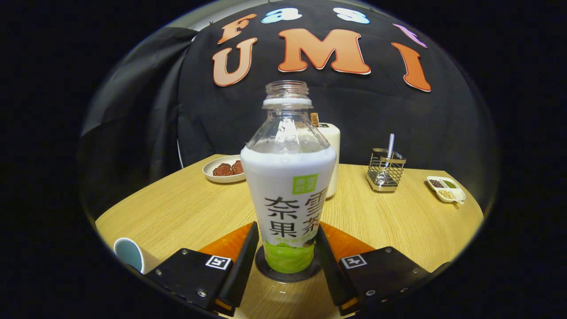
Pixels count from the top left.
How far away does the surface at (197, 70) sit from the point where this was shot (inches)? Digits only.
22.5
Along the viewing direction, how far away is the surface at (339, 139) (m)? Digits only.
0.239
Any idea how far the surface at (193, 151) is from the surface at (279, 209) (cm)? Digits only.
93.9
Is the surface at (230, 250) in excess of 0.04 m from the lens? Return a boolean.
true
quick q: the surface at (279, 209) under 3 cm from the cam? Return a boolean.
false
